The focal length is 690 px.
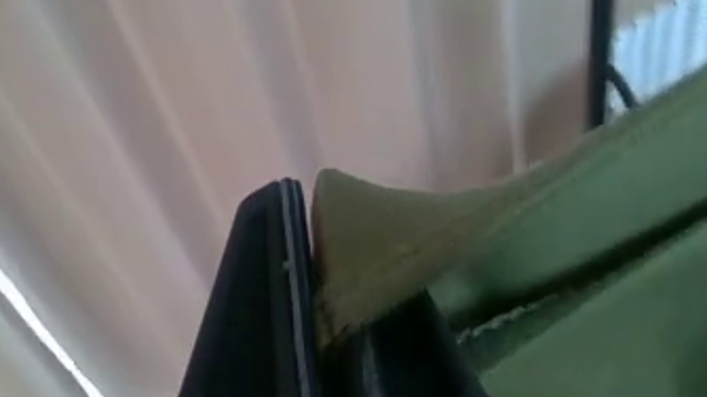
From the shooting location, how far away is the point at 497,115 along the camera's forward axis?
1097 millimetres

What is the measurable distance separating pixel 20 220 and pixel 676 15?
84.6cm

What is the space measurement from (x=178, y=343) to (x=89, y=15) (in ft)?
1.587

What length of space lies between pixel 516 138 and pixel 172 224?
1.953ft

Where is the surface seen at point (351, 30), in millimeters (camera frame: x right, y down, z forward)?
(-7, -204, 850)

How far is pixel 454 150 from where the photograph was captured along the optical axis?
1.082 m

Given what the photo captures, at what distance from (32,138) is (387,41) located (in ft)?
1.471

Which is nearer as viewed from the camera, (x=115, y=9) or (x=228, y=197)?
(x=115, y=9)

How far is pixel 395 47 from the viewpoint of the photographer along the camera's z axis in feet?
2.954

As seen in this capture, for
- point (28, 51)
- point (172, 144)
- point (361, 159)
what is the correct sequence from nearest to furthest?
point (28, 51), point (172, 144), point (361, 159)

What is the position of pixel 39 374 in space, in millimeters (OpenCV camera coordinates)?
(-396, 221, 806)

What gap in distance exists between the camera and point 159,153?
0.774 meters

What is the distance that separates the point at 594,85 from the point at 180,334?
0.605m

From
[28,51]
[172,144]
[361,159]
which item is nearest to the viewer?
[28,51]

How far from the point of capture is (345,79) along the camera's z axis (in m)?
0.883

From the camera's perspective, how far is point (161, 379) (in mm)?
964

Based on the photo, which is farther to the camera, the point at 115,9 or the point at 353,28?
the point at 353,28

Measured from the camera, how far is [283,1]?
776 millimetres

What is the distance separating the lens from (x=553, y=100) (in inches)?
46.44

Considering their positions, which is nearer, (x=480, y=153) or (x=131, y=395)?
(x=131, y=395)

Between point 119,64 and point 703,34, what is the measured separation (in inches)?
29.99

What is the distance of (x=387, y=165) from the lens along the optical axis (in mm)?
1005

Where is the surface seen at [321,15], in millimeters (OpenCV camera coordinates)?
(-41, -214, 817)
